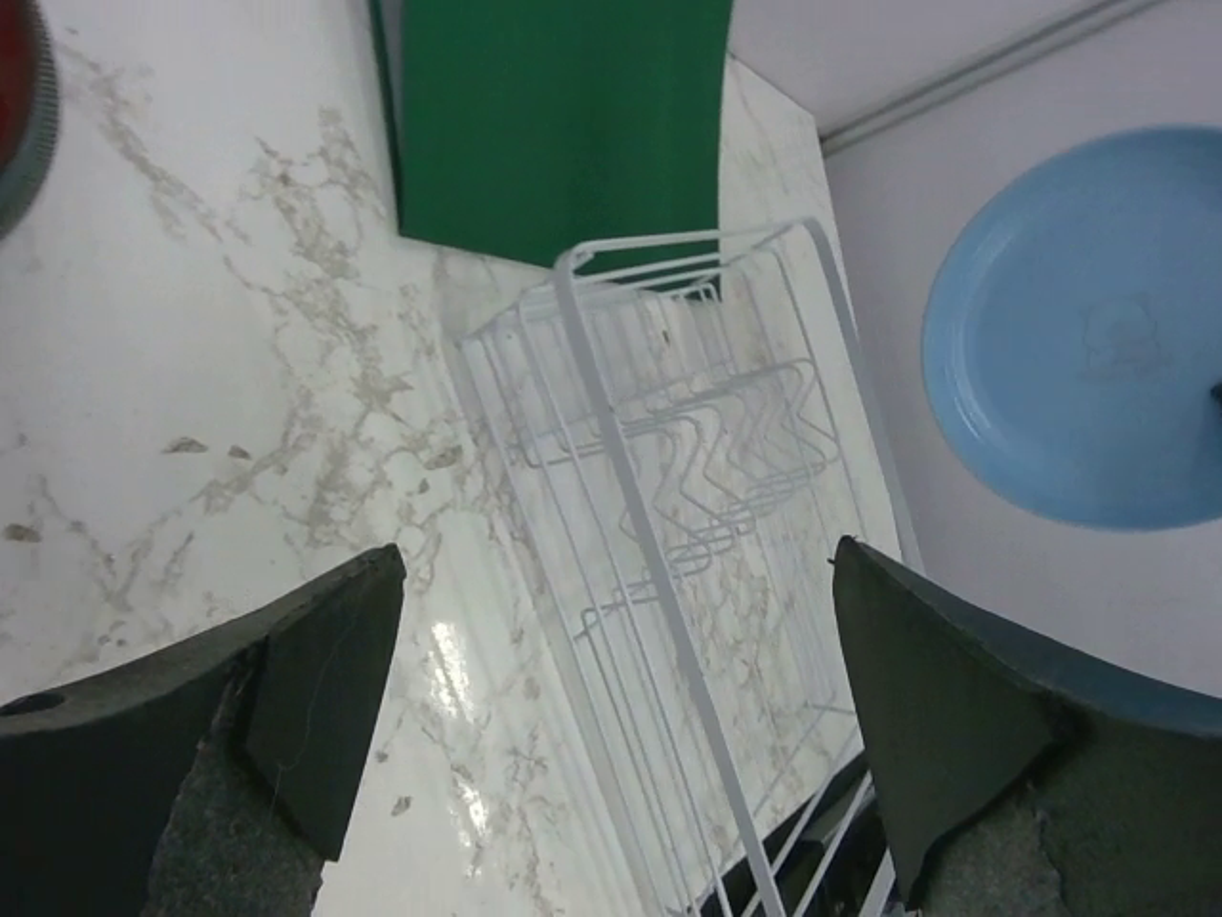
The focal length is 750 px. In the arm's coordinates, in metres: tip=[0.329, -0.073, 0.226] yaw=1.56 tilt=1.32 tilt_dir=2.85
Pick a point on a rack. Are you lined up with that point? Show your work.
Rack: at (663, 421)
Where the gripper would land if lowered straight down: (202, 629)
Gap right in the picture: about 0.287 m
Gap up in the picture: about 0.170 m
Picture right, in the arm's axes = (cos(yaw), sin(yaw)) = (cos(1.56), sin(1.56)) = (0.011, 1.000)
Picture up, in the arm's axes = (-sin(yaw), cos(yaw)) = (-1.000, 0.011)
Move = gap right * picture right + gap up * picture up = 0.287 * (0.011, 1.000) + 0.170 * (-1.000, 0.011) = (-0.167, 0.289) m
New position = tip + move = (0.329, -0.073) + (-0.167, 0.289) = (0.162, 0.216) m
Distance to move = sqrt((-0.167)^2 + 0.289^2) = 0.334 m
Lined up (within 0.02 m)? 0.334 >= 0.02, so no
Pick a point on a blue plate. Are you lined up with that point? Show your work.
Blue plate: at (1075, 310)
Where the gripper would land if lowered straight down: (202, 629)
Gap right in the picture: about 0.306 m
Gap up in the picture: about 0.168 m
Picture right, in the arm's axes = (cos(yaw), sin(yaw)) = (cos(1.56), sin(1.56)) = (0.011, 1.000)
Picture up, in the arm's axes = (-sin(yaw), cos(yaw)) = (-1.000, 0.011)
Move = gap right * picture right + gap up * picture up = 0.306 * (0.011, 1.000) + 0.168 * (-1.000, 0.011) = (-0.165, 0.308) m
New position = tip + move = (0.329, -0.073) + (-0.165, 0.308) = (0.164, 0.235) m
Distance to move = sqrt((-0.165)^2 + 0.308^2) = 0.349 m
Lined up (within 0.02 m)? 0.349 >= 0.02, so no
